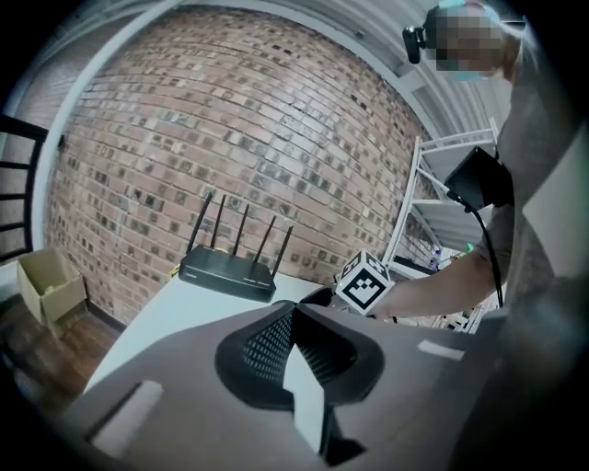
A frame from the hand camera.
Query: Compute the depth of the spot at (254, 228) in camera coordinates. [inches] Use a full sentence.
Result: The depth of the spot at (254, 228) is 21.3 in.
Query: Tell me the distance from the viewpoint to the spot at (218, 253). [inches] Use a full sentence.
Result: The distance between the lens and the spot at (218, 253) is 15.9 in.
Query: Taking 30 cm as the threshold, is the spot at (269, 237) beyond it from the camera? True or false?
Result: True
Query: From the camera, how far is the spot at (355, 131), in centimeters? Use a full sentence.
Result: Looking through the camera, the spot at (355, 131) is about 60.2 cm away.
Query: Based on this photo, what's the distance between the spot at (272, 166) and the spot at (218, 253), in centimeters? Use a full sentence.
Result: The distance of the spot at (272, 166) from the spot at (218, 253) is about 38.3 cm.
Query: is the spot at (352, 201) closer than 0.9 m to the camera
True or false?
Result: True
